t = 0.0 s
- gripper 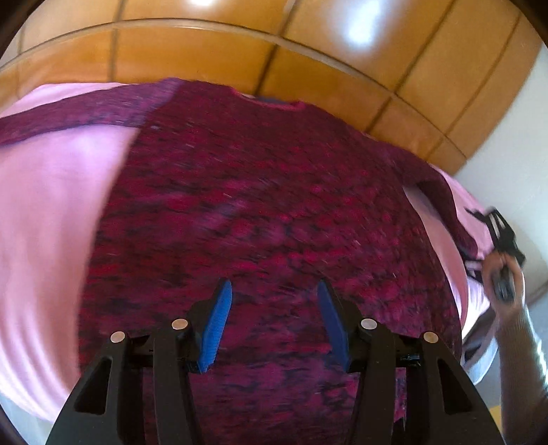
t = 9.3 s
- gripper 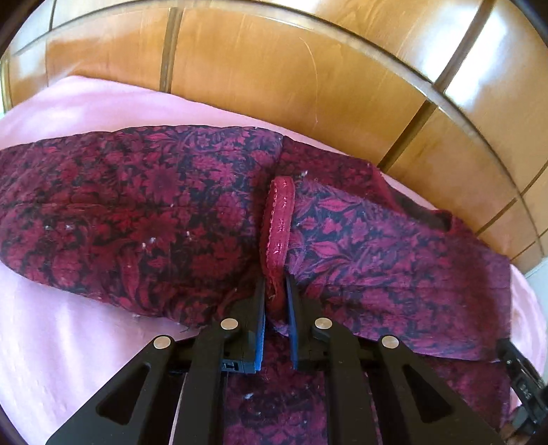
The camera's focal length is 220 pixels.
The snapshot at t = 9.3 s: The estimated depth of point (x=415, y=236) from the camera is 17 centimetres.
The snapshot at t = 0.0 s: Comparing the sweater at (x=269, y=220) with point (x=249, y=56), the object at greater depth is point (x=249, y=56).
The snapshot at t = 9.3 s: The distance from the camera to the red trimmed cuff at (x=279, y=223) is 12 centimetres.
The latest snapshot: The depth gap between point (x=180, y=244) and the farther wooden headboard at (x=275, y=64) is 10 centimetres.
